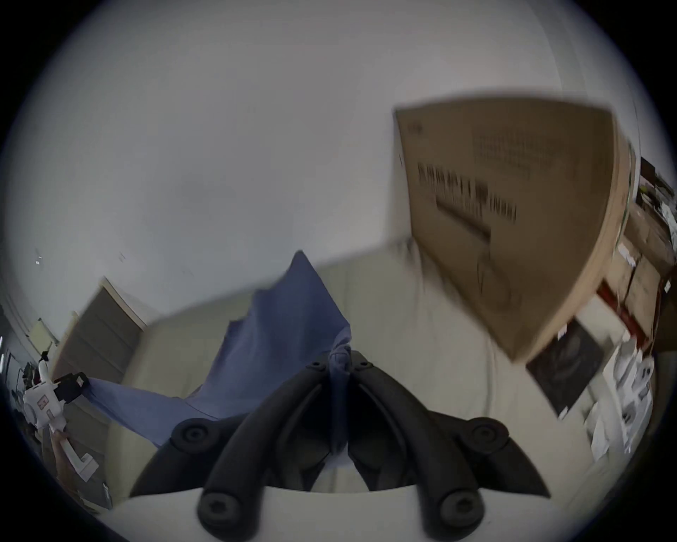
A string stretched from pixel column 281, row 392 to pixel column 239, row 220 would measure 657 millimetres.
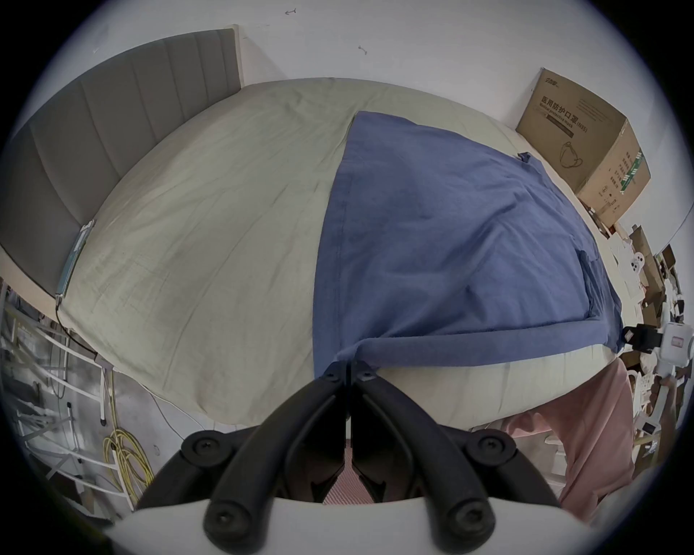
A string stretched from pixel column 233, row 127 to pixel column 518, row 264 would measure 551 millimetres.
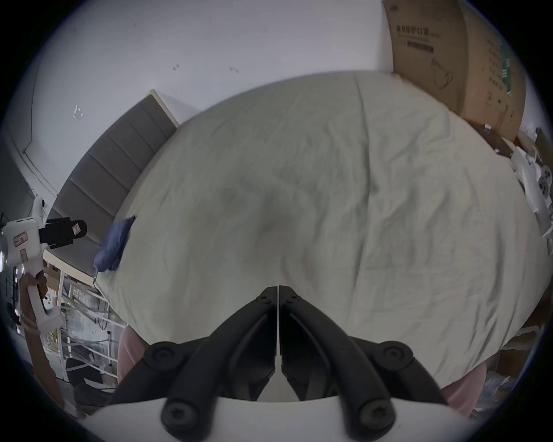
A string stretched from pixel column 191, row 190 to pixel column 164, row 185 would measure 185 millimetres.
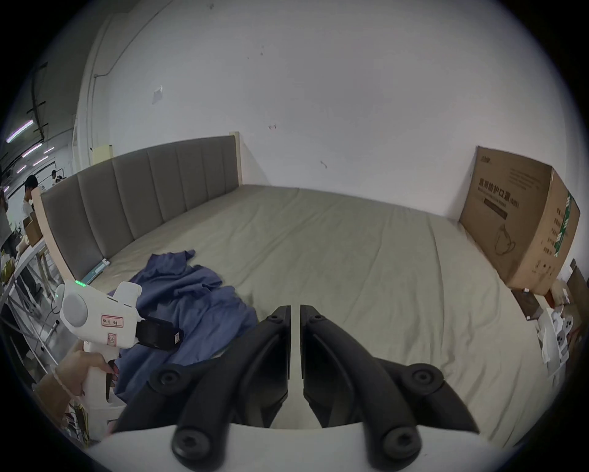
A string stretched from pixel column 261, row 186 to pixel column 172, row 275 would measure 861 millimetres.
